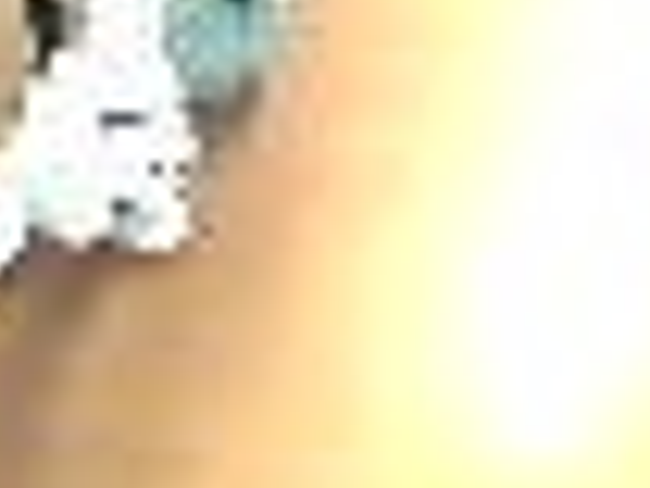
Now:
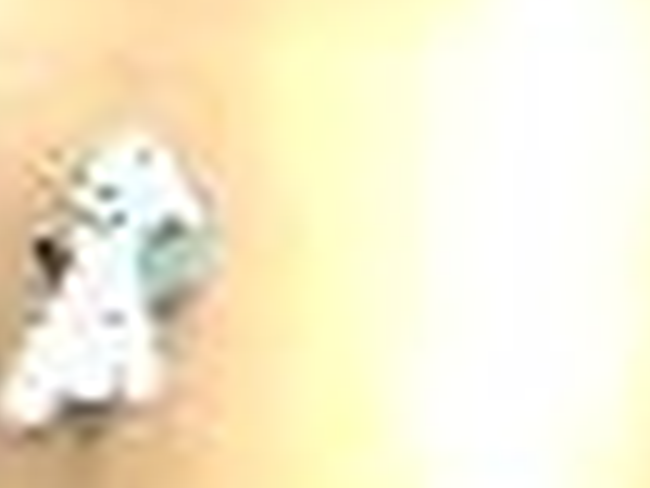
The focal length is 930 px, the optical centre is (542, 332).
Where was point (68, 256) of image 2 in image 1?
[71, 12]
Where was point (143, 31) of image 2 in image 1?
out of view
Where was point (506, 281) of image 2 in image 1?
out of view
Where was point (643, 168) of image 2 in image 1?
out of view
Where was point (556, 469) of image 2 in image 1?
out of view
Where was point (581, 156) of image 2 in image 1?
out of view
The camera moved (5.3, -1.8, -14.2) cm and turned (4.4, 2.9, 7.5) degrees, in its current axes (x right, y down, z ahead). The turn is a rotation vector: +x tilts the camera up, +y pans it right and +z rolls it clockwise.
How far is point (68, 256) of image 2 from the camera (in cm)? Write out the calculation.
Same point in image 1: (71, 12)
Lens distortion: too large to triangulate
Depth by eye ≈ 38.5 cm
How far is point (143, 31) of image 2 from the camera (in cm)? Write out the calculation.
Same point in image 1: out of view, so can't triangulate
Depth by eye ≈ 40.9 cm
